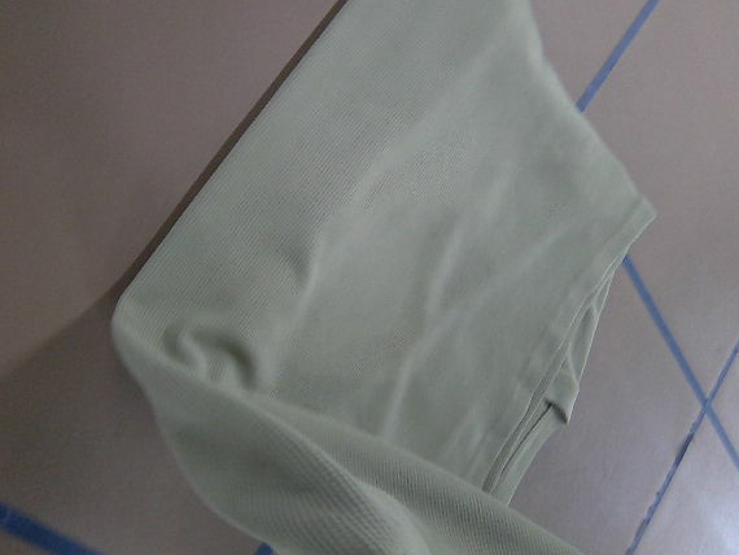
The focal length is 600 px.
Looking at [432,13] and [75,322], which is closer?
[75,322]

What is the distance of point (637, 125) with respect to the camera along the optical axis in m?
0.513

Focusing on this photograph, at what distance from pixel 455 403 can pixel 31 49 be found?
31.7 centimetres

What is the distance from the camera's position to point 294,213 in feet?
1.093

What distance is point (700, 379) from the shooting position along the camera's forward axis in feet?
1.938

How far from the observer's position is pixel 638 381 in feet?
1.737

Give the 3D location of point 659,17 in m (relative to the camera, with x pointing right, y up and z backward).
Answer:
(0.253, 0.227, -0.529)

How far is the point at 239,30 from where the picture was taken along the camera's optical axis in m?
0.322

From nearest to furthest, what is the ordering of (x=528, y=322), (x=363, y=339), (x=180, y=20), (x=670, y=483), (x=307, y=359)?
(x=180, y=20)
(x=307, y=359)
(x=363, y=339)
(x=528, y=322)
(x=670, y=483)

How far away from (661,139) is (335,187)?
0.342m

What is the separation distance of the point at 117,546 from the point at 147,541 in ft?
0.048

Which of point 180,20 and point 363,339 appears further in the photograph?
point 363,339

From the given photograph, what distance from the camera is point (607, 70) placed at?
1.597 feet

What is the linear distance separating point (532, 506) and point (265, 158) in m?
0.323

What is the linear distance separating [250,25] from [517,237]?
232 mm

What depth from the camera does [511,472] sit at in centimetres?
43.6

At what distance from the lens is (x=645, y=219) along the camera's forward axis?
50.8cm

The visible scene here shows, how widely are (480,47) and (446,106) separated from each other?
0.162ft

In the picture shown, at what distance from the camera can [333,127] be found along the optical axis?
349 millimetres

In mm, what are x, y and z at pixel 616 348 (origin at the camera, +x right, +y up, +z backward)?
(205, -59, -508)

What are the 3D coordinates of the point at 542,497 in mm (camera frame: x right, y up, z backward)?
(131, -167, -464)

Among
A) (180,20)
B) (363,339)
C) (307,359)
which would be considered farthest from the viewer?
(363,339)
